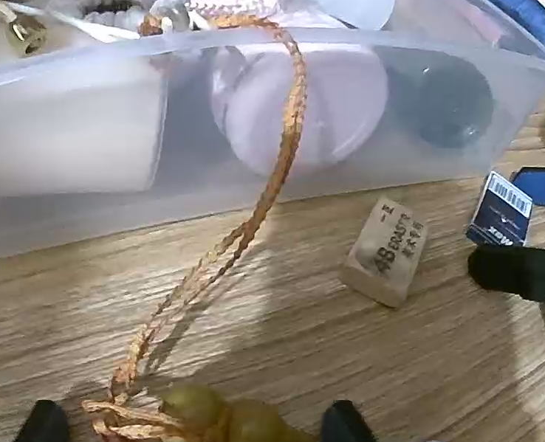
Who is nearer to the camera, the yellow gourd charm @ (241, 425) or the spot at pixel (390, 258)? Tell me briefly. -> The yellow gourd charm @ (241, 425) sits closer.
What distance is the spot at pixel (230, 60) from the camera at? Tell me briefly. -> The spot at pixel (230, 60) sits about 11.1 centimetres away.
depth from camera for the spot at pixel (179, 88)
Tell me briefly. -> Estimated at 11.2 centimetres.
